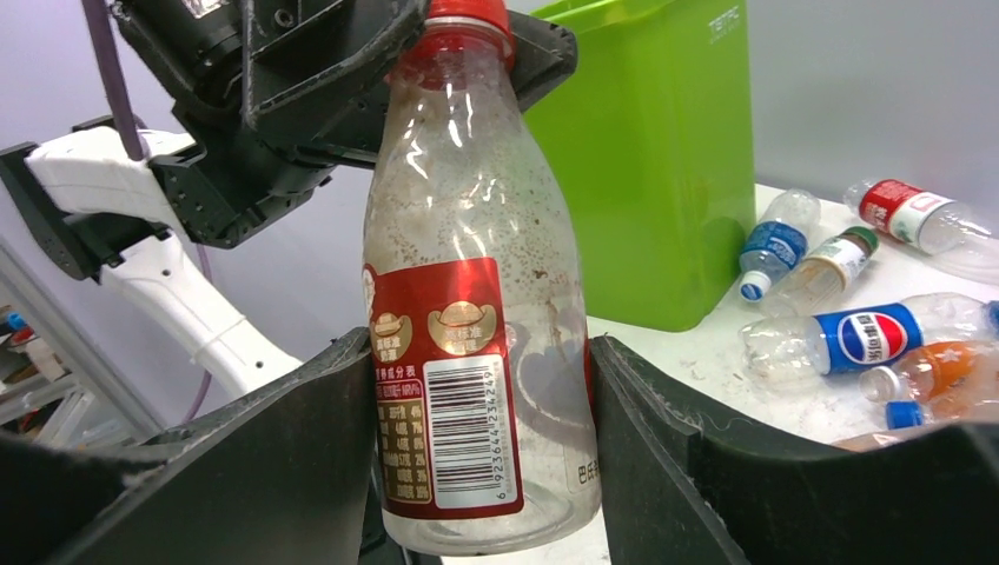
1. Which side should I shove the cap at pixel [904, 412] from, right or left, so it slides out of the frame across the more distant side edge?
right
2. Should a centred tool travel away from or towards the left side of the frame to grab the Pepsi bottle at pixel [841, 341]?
away from
